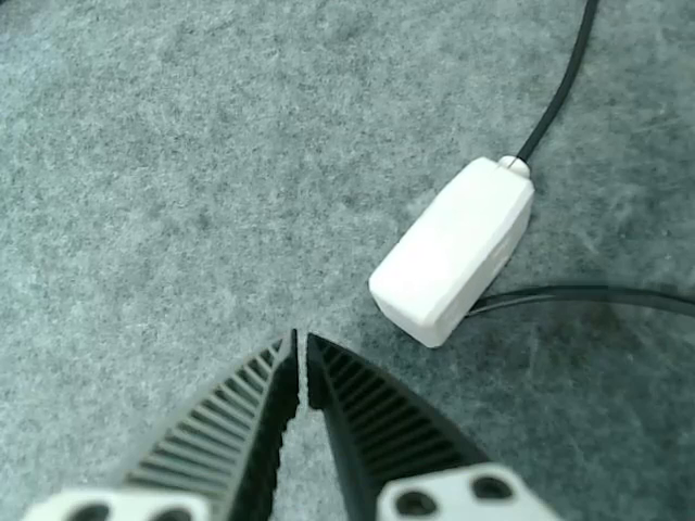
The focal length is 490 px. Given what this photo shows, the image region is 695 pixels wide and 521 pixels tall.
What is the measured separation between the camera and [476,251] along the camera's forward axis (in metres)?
0.125

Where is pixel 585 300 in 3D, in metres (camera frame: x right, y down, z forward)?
(0.074, 0.012, 0.147)

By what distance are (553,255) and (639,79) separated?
0.068 metres

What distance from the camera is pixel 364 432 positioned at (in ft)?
0.302

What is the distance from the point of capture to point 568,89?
16.6 centimetres

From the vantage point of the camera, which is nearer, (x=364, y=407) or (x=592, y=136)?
(x=364, y=407)

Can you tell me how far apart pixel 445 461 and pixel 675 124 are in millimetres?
139

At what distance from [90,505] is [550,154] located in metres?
0.157

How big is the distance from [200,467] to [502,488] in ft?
0.158

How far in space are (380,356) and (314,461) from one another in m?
0.039

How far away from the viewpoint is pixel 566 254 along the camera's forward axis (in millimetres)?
153

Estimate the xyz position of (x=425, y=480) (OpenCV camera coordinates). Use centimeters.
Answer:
(1.3, 3.3, 7.5)

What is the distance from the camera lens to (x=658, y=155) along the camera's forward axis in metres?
0.156

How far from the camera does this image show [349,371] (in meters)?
0.114

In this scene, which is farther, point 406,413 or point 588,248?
point 588,248

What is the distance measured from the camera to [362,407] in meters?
0.100

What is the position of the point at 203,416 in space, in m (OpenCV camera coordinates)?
(-0.026, 0.030, 0.096)

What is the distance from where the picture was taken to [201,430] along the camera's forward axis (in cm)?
9.1

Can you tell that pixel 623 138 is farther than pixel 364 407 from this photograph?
Yes

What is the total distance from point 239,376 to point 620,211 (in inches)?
4.95

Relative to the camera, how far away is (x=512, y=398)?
147 mm
